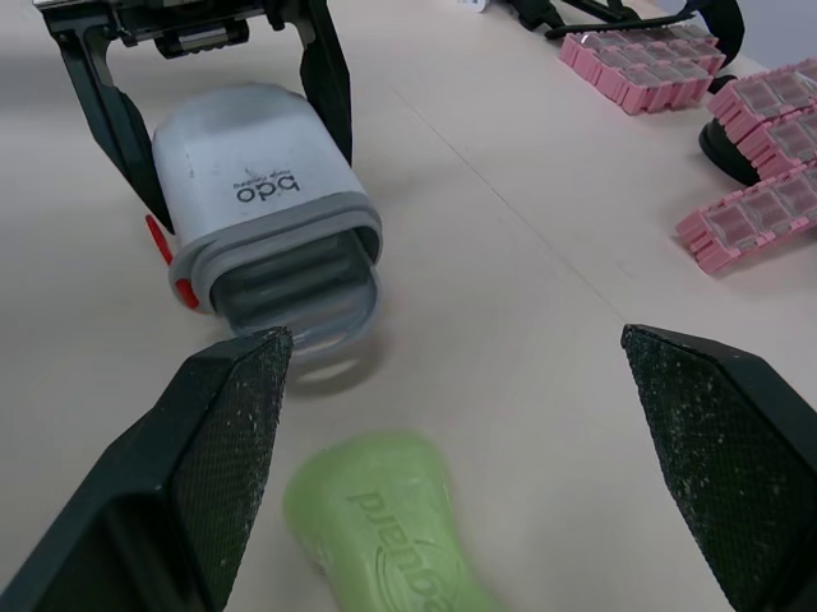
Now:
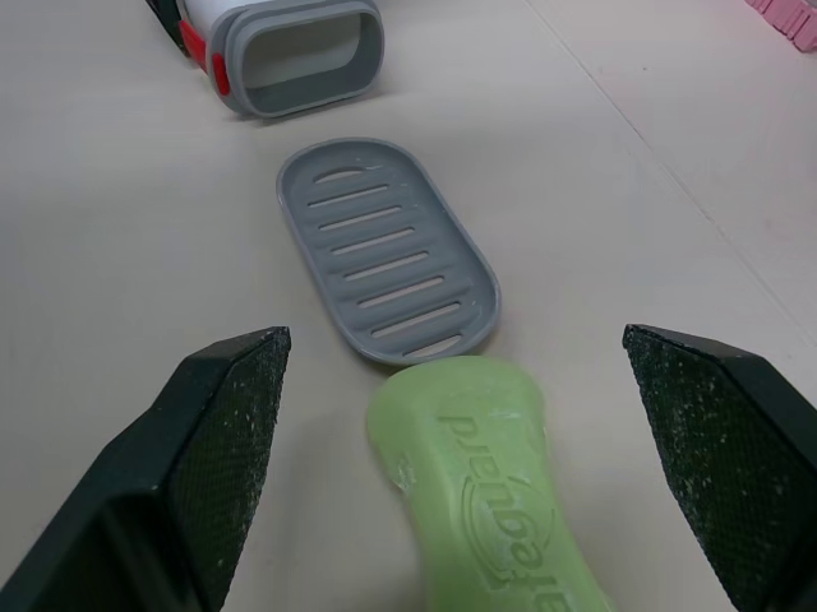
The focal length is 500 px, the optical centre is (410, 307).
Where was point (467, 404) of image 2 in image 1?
[373, 480]
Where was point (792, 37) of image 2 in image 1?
[620, 103]
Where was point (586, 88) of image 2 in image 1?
[457, 166]
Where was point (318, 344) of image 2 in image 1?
hidden
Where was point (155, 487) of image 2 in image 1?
on the gripper
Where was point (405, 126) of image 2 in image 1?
hidden
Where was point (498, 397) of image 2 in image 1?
[399, 468]
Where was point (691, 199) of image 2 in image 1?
[556, 254]
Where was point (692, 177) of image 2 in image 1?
[555, 234]
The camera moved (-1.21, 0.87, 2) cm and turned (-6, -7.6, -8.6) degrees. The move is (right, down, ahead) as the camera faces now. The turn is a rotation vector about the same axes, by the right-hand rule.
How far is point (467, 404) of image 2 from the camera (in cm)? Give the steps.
In image 1: (373, 480)
Lens distortion: small
Corrected for the turn = (373, 480) rotated by (6, 7.6, 8.6) degrees = (419, 421)
Shift in x = 419 - 467 = -48 px
Pixels from centre = 419 - 410 = 9 px
Depth = (focal length · move right - pixels from centre · move ahead) / shift = (500 · (-1.21) - 9 · 2) / (-48) = (-605 - 18) / (-48) = -623 / (-48) = 13.0 cm
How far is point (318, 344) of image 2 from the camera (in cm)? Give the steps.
In image 1: hidden, so can't triangulate
Depth ≈ 15.8 cm
